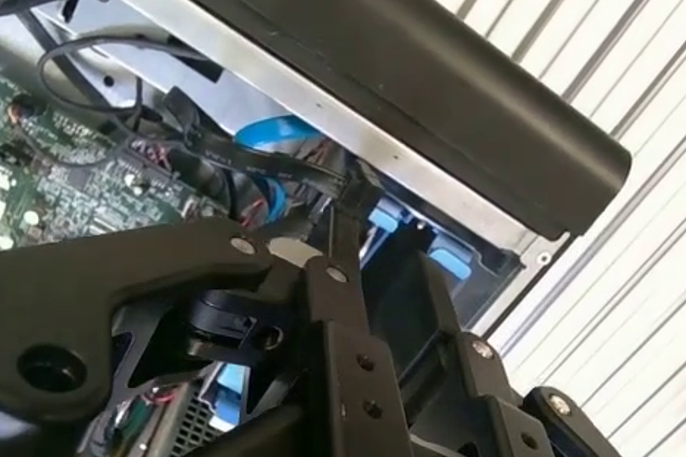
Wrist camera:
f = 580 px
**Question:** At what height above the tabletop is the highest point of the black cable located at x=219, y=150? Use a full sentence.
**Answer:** The top of the black cable located at x=219, y=150 is 19.6 centimetres above the tabletop.

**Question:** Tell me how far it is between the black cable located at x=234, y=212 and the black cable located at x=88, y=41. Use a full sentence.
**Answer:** Going straight from the black cable located at x=234, y=212 to the black cable located at x=88, y=41 covers 12.6 centimetres.

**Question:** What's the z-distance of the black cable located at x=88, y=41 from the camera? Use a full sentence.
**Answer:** Looking through the camera, the black cable located at x=88, y=41 is about 22.4 centimetres away.

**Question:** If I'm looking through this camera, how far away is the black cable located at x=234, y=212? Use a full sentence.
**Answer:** The distance between the lens and the black cable located at x=234, y=212 is 33.3 centimetres.

